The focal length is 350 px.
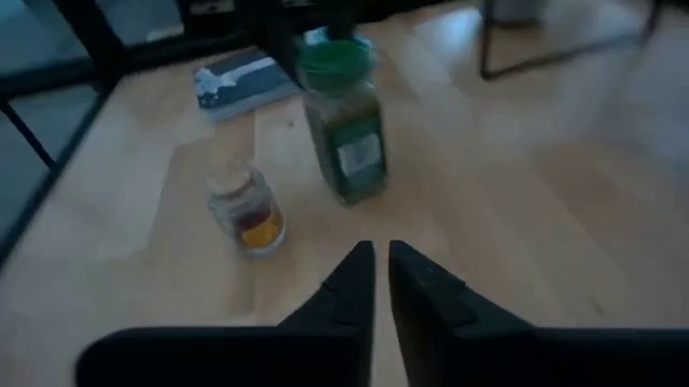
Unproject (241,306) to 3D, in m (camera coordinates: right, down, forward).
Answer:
(-0.068, 0.071, 0.222)

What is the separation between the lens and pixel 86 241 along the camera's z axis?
0.937 feet

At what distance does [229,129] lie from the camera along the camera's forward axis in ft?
1.22

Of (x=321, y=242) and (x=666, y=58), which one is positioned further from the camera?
(x=666, y=58)

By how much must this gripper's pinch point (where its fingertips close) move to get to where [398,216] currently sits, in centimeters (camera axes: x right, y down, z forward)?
(2.6, -0.3, 14.5)

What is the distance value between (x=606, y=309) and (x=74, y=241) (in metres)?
0.38

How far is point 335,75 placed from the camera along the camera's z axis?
0.666 ft

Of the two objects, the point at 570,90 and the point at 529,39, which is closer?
the point at 570,90

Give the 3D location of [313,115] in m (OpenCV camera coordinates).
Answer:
(-0.023, -0.052, 0.229)

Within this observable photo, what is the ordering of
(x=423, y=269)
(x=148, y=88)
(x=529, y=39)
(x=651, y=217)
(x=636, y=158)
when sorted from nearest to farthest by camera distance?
(x=423, y=269) < (x=651, y=217) < (x=636, y=158) < (x=529, y=39) < (x=148, y=88)

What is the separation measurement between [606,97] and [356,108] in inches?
9.97

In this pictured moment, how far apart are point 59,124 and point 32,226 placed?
19.6 cm

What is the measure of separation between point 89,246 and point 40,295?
0.146ft

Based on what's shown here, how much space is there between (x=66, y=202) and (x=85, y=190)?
1.9cm

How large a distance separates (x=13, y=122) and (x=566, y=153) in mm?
655

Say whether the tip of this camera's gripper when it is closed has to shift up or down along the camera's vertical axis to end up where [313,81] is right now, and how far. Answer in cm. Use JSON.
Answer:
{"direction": "up", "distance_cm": 8.7}

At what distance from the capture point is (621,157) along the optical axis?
10.35 inches

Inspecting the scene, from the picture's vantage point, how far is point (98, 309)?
0.778 feet

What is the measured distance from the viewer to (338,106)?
8.47 inches

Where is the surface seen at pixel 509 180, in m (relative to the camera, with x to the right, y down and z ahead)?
(0.122, -0.012, 0.264)

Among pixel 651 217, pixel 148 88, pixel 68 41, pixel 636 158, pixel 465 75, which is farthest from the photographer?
pixel 68 41

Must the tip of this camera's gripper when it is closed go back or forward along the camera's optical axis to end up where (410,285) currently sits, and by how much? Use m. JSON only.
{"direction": "back", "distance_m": 0.030}

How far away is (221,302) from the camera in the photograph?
0.23 metres

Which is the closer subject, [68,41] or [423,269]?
[423,269]

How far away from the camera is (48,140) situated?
41.4cm

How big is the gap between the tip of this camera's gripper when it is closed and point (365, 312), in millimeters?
46

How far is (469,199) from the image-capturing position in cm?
25.6
